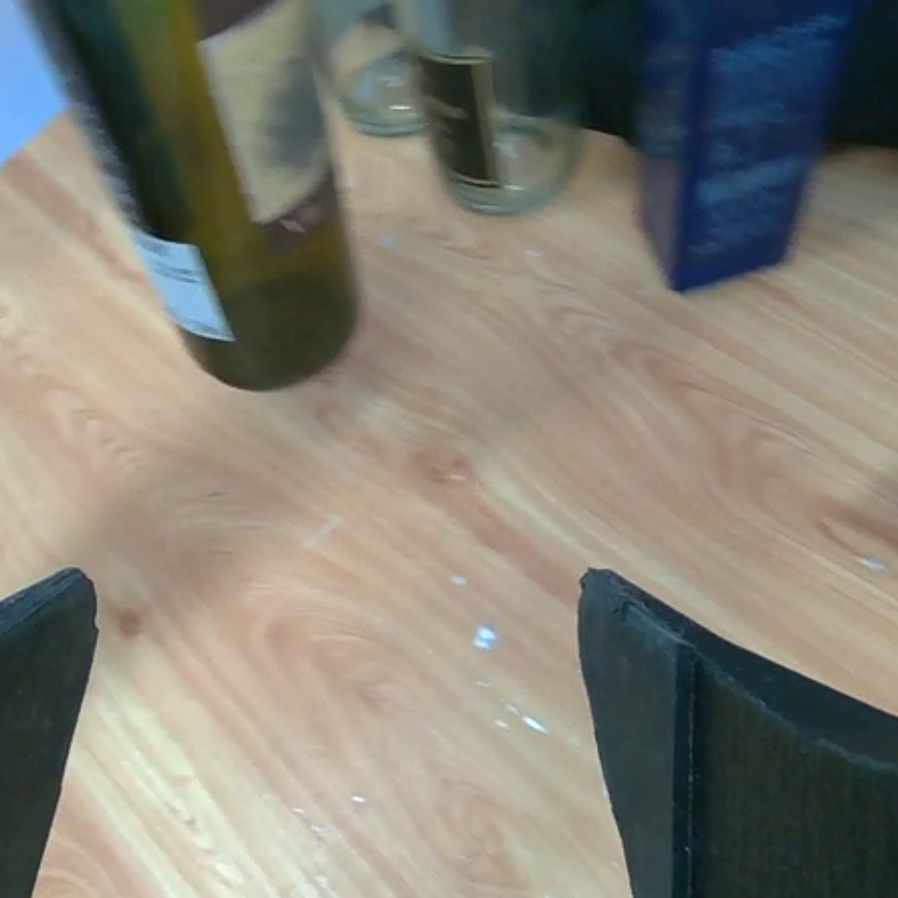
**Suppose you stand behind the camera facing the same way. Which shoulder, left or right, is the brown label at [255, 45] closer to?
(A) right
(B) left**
B

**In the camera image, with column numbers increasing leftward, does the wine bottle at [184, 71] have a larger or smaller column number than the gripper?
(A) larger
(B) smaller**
A

